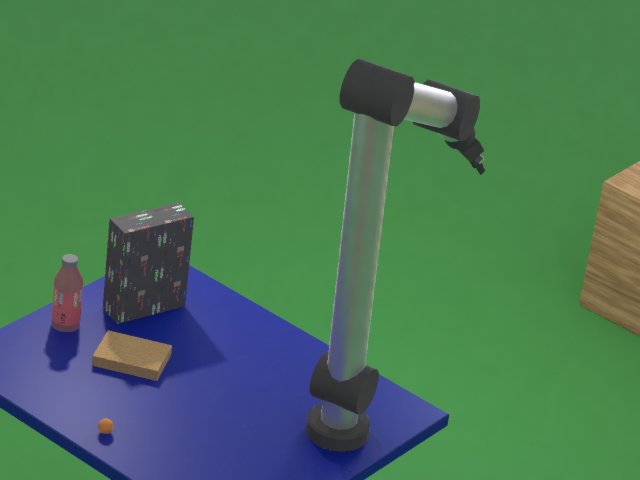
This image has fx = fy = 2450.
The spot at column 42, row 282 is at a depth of 6.09 metres.
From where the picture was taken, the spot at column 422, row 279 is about 6.29 metres away.
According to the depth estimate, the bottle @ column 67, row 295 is 4.68 metres from the camera.
